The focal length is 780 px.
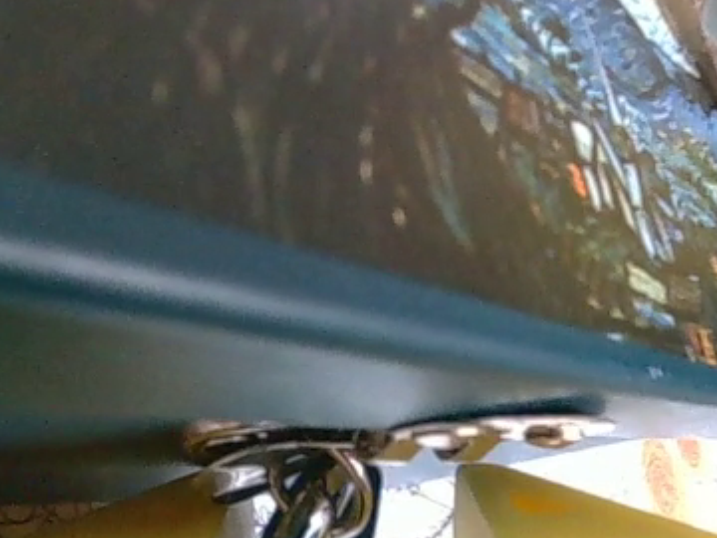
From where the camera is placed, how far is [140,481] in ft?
0.286

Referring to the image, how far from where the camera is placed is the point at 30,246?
0.094ft

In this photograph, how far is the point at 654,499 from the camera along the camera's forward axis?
24.5cm

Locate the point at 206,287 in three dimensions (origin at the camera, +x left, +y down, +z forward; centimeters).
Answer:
(0.6, 0.1, 3.3)

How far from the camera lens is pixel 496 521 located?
7.7cm

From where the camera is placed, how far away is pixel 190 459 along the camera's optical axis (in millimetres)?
73

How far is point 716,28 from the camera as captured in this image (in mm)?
112

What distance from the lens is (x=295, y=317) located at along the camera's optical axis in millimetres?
36

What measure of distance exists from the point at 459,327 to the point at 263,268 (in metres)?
0.013

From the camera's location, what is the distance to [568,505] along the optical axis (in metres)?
0.080

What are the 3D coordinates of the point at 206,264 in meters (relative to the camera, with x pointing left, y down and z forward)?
(0.006, 0.000, 0.033)

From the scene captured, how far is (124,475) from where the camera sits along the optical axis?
0.080 meters

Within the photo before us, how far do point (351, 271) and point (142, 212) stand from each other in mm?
11

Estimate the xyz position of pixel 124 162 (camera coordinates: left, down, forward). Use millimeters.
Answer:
(9, -4, 31)
